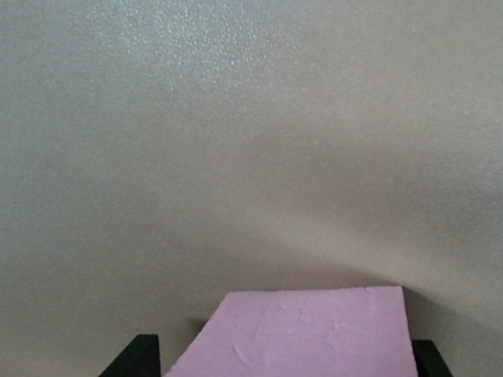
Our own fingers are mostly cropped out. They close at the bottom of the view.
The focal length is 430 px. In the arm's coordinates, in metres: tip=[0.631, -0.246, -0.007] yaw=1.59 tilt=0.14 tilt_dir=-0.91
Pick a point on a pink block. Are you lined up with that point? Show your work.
Pink block: at (298, 375)
Going straight down, the gripper lands at: (285, 360)
Error right in the picture: about 0.013 m
Error up in the picture: about 0.027 m (measured in the arm's xy plane; from this camera angle, the point appears below the landing spot)
Picture right, in the arm's axes = (cos(yaw), sin(yaw)) = (cos(1.59), sin(1.59)) = (-0.019, 1.000)
Picture up, in the arm's axes = (-sin(yaw), cos(yaw)) = (-1.000, -0.019)
Move = error right * picture right + error up * picture up = 0.013 * (-0.019, 1.000) + 0.027 * (-1.000, -0.019) = (-0.027, 0.012) m
Target = tip + move = (0.631, -0.246) + (-0.027, 0.012) = (0.604, -0.234) m
Length of the move = sqrt((-0.027)^2 + 0.012^2) = 0.030 m
Lined up (within 0.02 m)? 0.030 >= 0.02, so no
